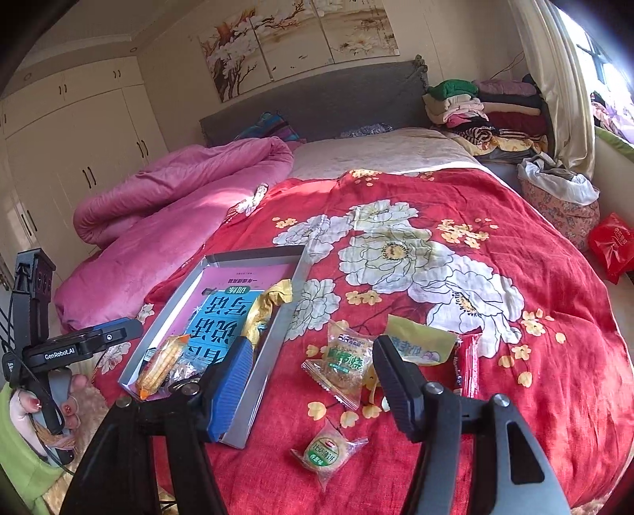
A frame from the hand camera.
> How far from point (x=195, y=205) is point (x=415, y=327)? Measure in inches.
around 27.1 in
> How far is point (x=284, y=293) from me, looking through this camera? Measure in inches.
around 11.1 in
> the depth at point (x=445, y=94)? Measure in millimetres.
around 1080 mm
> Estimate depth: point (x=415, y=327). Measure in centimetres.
around 22.1 cm
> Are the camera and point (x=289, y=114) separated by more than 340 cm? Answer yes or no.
no
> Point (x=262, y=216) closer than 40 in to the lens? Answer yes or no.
yes
